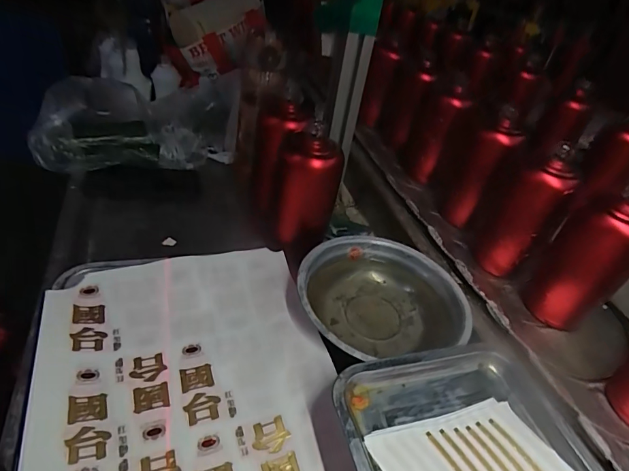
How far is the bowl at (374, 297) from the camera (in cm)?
50.1
